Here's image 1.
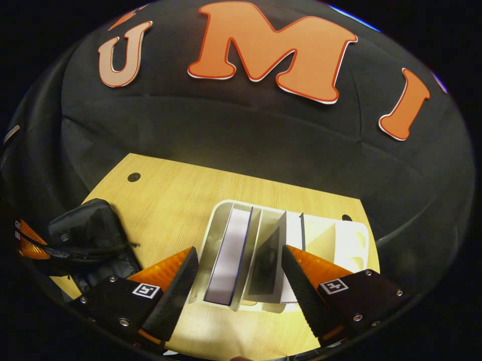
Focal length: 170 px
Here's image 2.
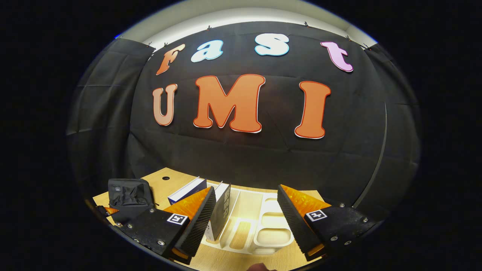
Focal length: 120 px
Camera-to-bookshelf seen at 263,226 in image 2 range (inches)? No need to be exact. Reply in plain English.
The z-distance from the camera to the bookshelf seen at 263,226 in image 2 is 9 in.
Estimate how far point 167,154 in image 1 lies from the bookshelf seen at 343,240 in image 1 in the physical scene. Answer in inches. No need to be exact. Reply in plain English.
The actual distance between the bookshelf seen at 343,240 in image 1 and point 167,154 in image 1 is close to 26 in.
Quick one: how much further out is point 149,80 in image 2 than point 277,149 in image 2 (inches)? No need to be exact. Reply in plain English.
The difference in camera distance, point 149,80 in image 2 minus point 277,149 in image 2, is 4 in.
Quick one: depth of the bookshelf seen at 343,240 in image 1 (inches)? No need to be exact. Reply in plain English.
From the lens, the bookshelf seen at 343,240 in image 1 is about 10 in away.
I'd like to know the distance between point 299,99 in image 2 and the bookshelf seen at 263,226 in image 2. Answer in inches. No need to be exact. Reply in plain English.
The distance of point 299,99 in image 2 from the bookshelf seen at 263,226 in image 2 is about 20 in.
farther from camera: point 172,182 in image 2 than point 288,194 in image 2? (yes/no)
Yes
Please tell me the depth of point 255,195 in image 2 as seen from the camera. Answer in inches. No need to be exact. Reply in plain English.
Point 255,195 in image 2 has a depth from the camera of 14 in.
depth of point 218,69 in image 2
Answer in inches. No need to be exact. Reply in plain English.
The depth at point 218,69 in image 2 is 20 in.
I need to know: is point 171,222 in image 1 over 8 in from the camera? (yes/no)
Yes
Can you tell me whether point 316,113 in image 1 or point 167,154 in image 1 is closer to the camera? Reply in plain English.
Of point 316,113 in image 1 and point 167,154 in image 1, the shallower in depth is point 316,113 in image 1.
